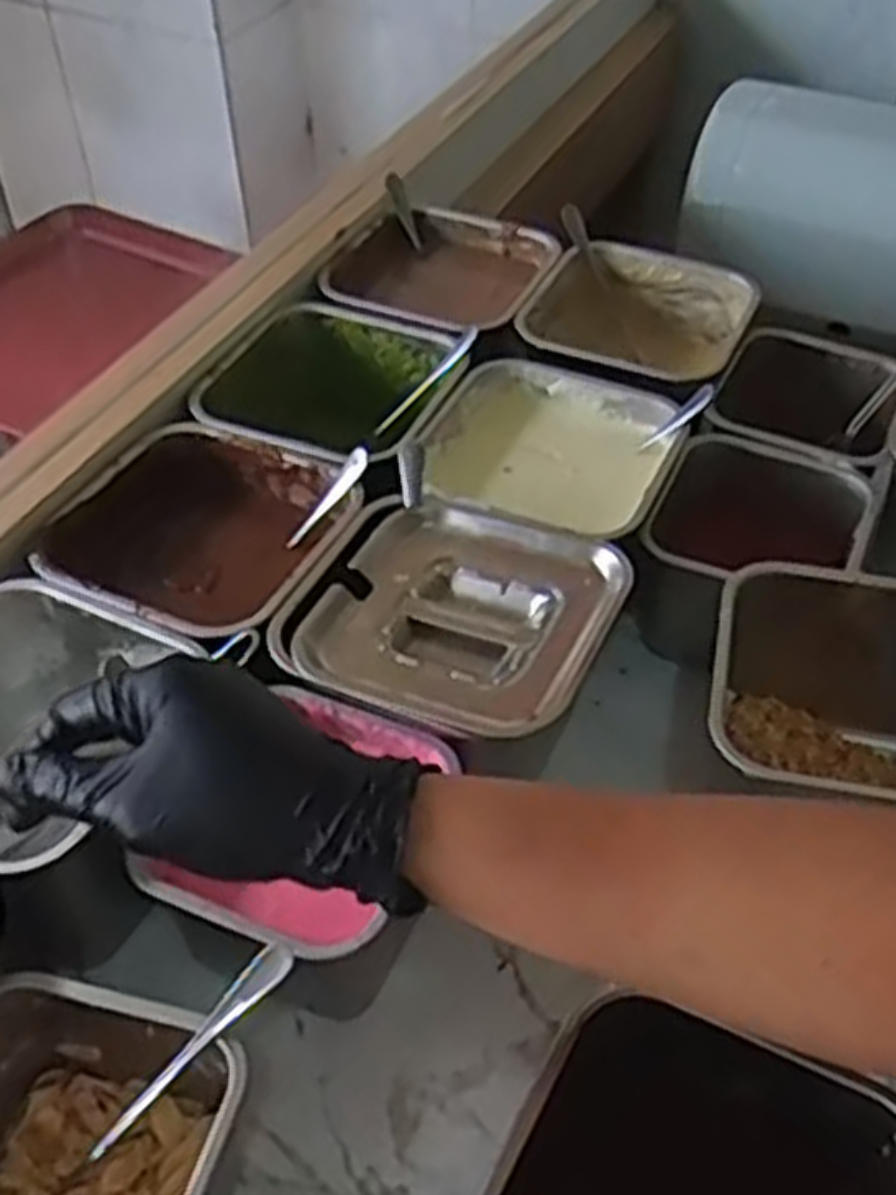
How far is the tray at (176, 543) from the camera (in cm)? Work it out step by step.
Edge pixels: (31, 564), (361, 492)
Actual size ~ 18.2 cm
Size in pixels = sqrt((361 - 31)**2 + (564 - 492)**2) = 338 px
Focal length ~ 1200 px
Depth = focal length * actual size / size in pixels = 1200 * 18.2 / 338 = 64.6 cm
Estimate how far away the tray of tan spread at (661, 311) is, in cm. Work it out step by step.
Edge pixels: (541, 285), (740, 337)
Actual size ~ 13.7 cm
Size in pixels = sqrt((740 - 541)**2 + (337 - 285)**2) = 206 px
Depth = focal length * actual size / size in pixels = 1200 * 13.7 / 206 = 79.8 cm
